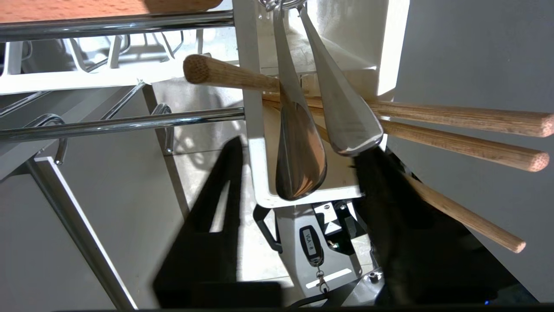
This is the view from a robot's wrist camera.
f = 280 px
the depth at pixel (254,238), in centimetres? 113.2 centimetres.
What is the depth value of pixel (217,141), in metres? 0.838 metres.
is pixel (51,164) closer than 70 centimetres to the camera Yes.
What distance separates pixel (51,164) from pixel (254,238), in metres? 0.870 metres.
